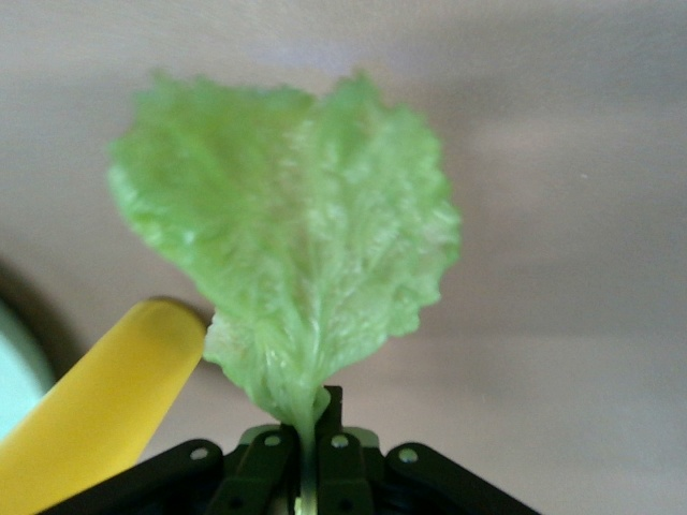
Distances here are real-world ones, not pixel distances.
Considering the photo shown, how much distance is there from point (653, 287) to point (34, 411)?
0.271 m

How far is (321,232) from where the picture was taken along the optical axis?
149 mm

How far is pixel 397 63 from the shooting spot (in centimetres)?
15.8

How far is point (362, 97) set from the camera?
0.163 meters

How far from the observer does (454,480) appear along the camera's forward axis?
0.327ft

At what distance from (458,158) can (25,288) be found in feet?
0.824

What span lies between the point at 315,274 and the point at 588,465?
8.90 inches

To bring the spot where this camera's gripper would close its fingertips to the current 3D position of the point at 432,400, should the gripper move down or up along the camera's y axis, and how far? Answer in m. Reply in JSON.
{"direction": "down", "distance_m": 0.023}

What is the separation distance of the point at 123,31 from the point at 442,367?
217mm

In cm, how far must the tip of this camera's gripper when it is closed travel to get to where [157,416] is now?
8.3

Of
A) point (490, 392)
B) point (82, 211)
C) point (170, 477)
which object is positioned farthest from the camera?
point (490, 392)

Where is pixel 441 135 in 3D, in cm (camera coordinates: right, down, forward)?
(3.9, -5.0, 16.9)

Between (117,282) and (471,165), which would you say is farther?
(117,282)

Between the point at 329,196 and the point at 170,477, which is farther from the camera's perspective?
the point at 329,196

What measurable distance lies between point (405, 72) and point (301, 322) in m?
0.102

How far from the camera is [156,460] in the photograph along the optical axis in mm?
108

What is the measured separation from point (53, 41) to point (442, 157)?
0.168 metres

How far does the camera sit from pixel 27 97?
184 mm

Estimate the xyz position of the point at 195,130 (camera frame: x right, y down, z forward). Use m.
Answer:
(-0.061, -0.052, 0.168)

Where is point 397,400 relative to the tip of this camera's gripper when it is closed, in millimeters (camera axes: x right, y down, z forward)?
(41, 24, 82)

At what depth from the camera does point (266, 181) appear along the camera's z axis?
152 millimetres

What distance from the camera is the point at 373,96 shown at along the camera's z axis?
0.164 m

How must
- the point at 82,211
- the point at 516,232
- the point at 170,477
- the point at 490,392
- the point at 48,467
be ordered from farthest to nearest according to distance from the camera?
the point at 490,392
the point at 82,211
the point at 516,232
the point at 48,467
the point at 170,477

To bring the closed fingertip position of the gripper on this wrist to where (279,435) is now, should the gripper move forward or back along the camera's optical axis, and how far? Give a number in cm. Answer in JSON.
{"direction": "back", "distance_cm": 4.3}

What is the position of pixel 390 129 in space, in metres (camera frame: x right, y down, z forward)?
(0.017, -0.051, 0.164)

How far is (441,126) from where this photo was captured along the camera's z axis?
167 millimetres

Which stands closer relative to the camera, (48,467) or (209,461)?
(209,461)
